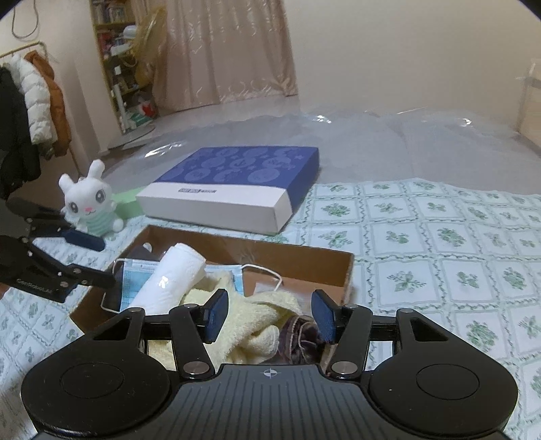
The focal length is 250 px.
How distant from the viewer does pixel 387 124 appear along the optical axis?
2.698 ft

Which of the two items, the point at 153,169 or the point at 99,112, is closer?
the point at 153,169

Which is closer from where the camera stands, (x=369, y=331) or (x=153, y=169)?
(x=369, y=331)

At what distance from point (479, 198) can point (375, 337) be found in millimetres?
535

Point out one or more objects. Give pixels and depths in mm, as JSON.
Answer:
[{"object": "cream fleece cloth", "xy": [257, 325], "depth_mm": 230}, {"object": "purple scrunchie", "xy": [297, 335], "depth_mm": 217}, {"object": "patterned sheet", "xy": [439, 237], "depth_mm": 335}, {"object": "white plush rabbit", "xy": [89, 200], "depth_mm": 455}]

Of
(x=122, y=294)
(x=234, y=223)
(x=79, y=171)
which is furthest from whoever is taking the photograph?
(x=79, y=171)

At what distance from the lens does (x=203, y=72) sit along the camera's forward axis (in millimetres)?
1701

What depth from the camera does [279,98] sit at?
1592 millimetres

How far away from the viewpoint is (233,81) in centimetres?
171.3

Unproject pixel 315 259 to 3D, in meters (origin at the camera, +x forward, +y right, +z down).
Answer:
(0.298, 0.056, 0.030)

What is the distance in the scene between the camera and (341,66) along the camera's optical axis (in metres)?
0.899

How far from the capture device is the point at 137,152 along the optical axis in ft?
3.454

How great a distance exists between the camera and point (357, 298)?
0.963 feet

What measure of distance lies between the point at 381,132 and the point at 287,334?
778 millimetres

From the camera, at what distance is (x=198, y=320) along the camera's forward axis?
9.3cm

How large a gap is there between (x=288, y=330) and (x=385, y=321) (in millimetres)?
149

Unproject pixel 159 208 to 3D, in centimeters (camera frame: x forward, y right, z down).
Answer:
(51.5, -24.0, -5.6)

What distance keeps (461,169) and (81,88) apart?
213.1 centimetres
